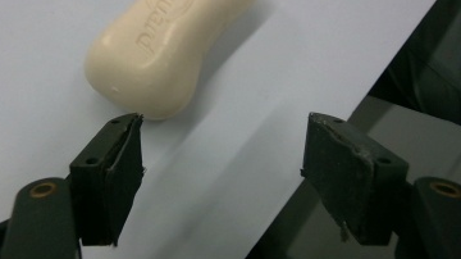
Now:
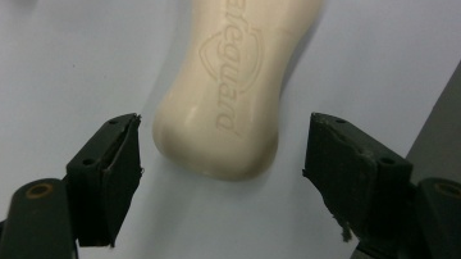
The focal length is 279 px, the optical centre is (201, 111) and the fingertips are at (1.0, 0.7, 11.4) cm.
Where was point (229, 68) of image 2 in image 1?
[163, 2]
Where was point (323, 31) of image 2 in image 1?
[263, 31]
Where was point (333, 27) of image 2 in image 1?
[272, 30]
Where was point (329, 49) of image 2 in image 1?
[266, 45]
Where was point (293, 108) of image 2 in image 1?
[228, 87]
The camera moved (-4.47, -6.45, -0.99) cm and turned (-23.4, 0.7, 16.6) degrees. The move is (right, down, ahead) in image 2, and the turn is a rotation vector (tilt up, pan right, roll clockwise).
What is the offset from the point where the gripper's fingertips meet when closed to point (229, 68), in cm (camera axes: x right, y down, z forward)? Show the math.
In image 1: (163, 2)
Lens distortion: small
With the camera's turn undone = (163, 2) rotated by (23.4, -0.7, -16.6) degrees = (90, -140)
Parallax in y = -140 - 68 = -208 px
Pixels from centre = -140 - 111 = -251 px
Depth = (focal length * move down - pixels from centre * move ahead) / parallax = (279 * (-6.45) - (-251) * (-0.99)) / (-208) = (-1799.55 - 248.49) / (-208) = -2048.04 / (-208) = 9.8 cm
Right of the camera = (x - centre x) * depth / focal length = (229 - 201) * 9.8 / 279 = 1.0 cm
Down from the camera = (y - centre y) * depth / focal length = (68 - 111) * 9.8 / 279 = -1.5 cm
From the fingertips = (right, down, depth) - fingertips = (1.0, -1.5, 9.8) - (1.0, 0.7, 11.4) = (0.0, -2.2, -1.6) cm
Between the fingers? no
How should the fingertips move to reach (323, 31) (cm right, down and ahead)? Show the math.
In image 1: (263, 31)
Lens distortion: small
With the camera's turn undone = (263, 31) rotated by (23.4, -0.7, -16.6) degrees = (224, -136)
Parallax in y = -136 - 31 = -167 px
Pixels from centre = -136 - 111 = -247 px
Depth = (focal length * move down - pixels from centre * move ahead) / parallax = (279 * (-6.45) - (-247) * (-0.99)) / (-167) = (-1799.55 - 244.53) / (-167) = -2044.08 / (-167) = 12.2 cm
Right of the camera = (x - centre x) * depth / focal length = (323 - 201) * 12.2 / 279 = 5.3 cm
Down from the camera = (y - centre y) * depth / focal length = (31 - 111) * 12.2 / 279 = -3.5 cm
From the fingertips = (right, down, depth) - fingertips = (5.3, -3.5, 12.2) - (1.0, 0.7, 11.4) = (4.3, -4.2, 0.8) cm
Between the fingers? no
